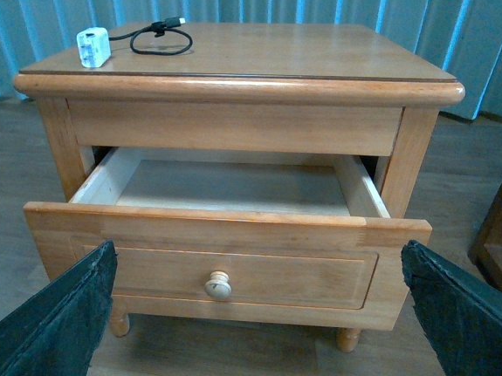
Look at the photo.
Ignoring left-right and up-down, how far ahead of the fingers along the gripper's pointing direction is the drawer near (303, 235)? 0.163 metres
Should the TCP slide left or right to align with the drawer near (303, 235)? right
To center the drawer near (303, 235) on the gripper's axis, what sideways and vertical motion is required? right: 0.061 metres, then down: 0.135 metres
